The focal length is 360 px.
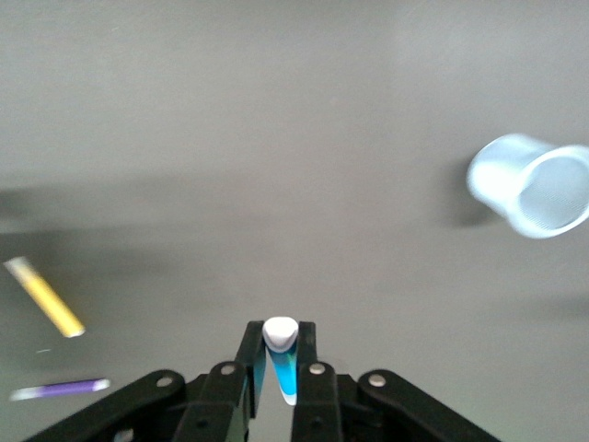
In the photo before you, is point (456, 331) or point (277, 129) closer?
point (277, 129)

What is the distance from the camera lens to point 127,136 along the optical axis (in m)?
0.41

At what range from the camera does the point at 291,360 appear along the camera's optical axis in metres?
0.14

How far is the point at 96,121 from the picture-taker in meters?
0.40

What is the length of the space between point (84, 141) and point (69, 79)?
6.6 cm

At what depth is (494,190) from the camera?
37.8cm

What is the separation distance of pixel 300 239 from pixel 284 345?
324mm

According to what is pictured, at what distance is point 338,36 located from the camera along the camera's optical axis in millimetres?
374

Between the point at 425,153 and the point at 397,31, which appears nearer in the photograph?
the point at 397,31

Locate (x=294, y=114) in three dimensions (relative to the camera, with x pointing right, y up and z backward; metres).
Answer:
(-0.002, 0.122, -0.402)

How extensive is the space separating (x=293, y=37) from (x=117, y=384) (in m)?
0.55

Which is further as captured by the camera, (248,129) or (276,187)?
(276,187)

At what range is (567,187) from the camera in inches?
14.71

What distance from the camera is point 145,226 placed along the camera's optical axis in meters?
0.45

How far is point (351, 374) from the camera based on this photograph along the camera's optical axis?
1.806 feet

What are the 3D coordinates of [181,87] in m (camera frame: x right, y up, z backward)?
(-0.126, 0.147, -0.389)

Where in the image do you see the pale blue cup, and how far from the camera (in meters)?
[534, 185], 0.417 meters

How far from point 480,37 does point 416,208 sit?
19.9cm

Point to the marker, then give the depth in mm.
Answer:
(281, 363), 148 mm
